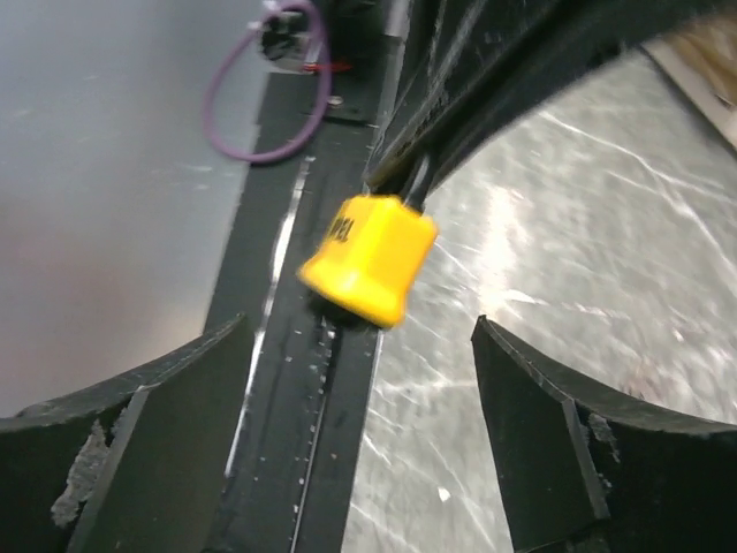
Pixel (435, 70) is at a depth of 14.2 centimetres.
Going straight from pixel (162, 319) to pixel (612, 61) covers 39.4 centimetres.
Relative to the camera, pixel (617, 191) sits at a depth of 43.2 centimetres.
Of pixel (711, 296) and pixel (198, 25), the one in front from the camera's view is pixel (711, 296).
